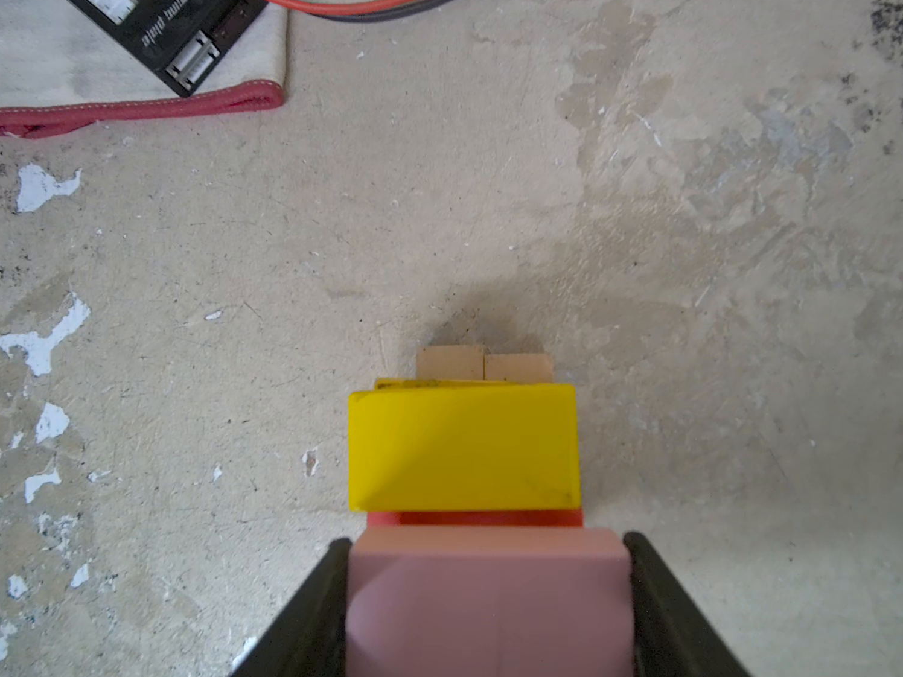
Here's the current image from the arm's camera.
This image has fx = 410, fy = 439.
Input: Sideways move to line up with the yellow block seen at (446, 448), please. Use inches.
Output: Left 0.3 inches.
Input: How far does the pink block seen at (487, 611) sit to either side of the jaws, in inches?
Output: Right 0.1 inches.
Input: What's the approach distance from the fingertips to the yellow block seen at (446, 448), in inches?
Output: ~0.7 inches.
